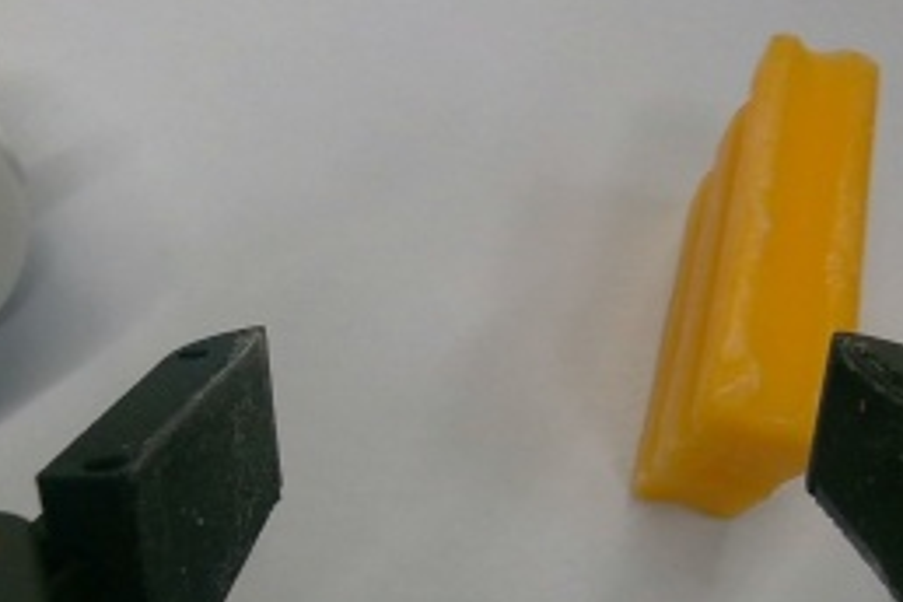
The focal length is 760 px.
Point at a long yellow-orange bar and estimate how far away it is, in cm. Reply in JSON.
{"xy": [778, 218], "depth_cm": 16.6}
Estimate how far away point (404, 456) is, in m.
0.213
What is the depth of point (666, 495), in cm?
20.4
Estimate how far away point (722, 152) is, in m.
0.217
